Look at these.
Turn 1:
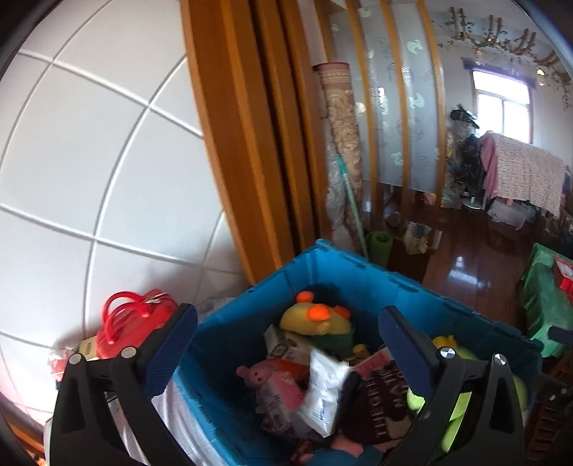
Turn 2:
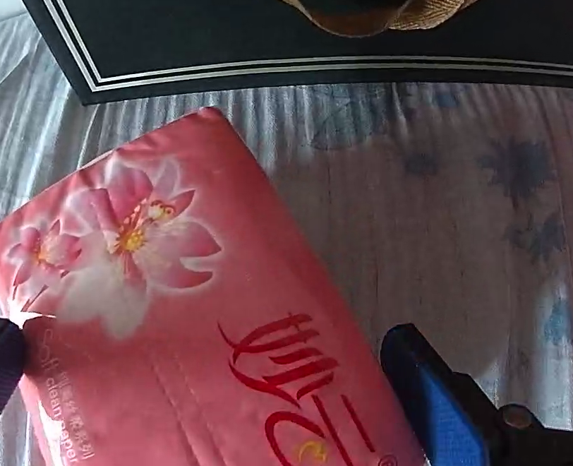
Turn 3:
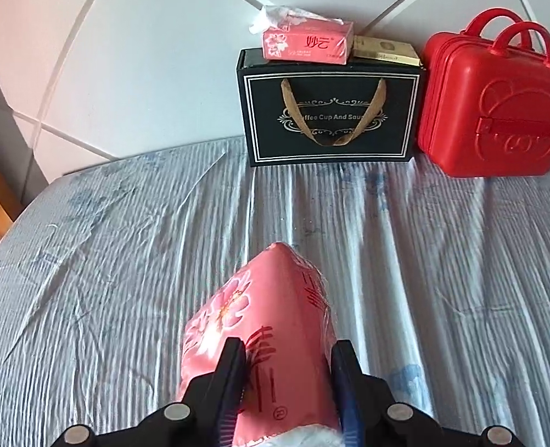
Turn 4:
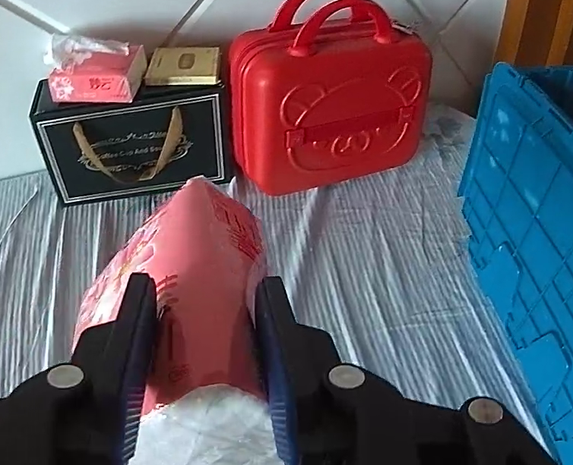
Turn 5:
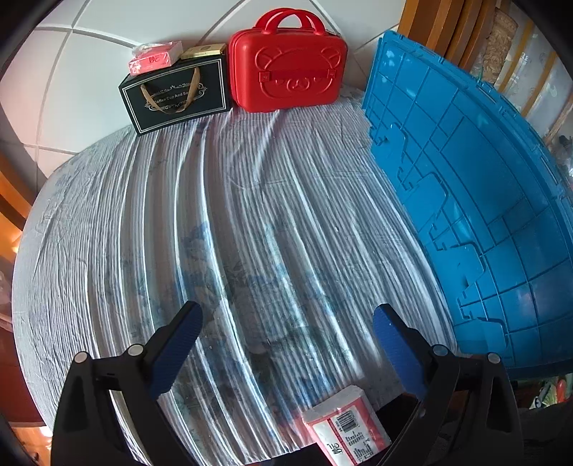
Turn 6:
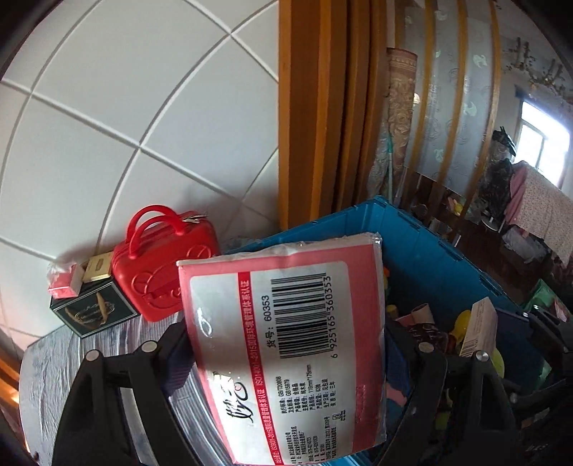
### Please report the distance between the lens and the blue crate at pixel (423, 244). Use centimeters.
about 41.1 cm

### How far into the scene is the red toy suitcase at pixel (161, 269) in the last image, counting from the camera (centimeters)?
about 46.8 cm

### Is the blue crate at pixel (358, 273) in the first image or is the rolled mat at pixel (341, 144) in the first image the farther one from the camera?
the rolled mat

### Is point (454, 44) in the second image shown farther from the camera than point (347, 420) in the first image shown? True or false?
false

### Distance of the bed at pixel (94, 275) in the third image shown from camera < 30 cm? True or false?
false

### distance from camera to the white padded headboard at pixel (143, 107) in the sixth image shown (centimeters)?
about 40.5 cm

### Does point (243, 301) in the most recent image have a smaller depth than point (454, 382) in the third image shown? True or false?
true

